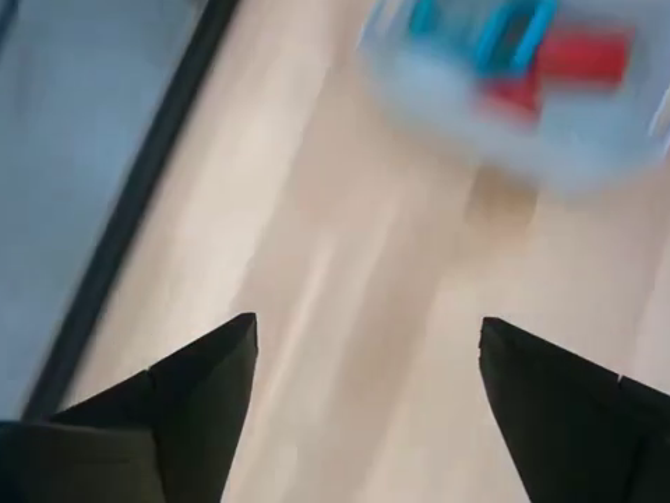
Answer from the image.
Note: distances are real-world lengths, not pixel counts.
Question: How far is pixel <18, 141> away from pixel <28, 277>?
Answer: 45.2 centimeters

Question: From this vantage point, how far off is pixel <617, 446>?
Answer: 6.2 centimeters

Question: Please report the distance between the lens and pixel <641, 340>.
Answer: 31.7 centimeters

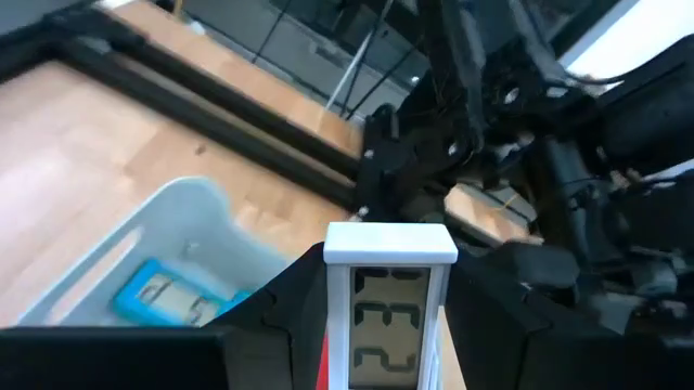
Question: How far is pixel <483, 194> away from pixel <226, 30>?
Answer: 209.4 centimeters

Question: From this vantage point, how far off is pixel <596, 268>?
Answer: 21.9 centimeters

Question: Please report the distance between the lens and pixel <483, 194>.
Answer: 63.4 centimeters

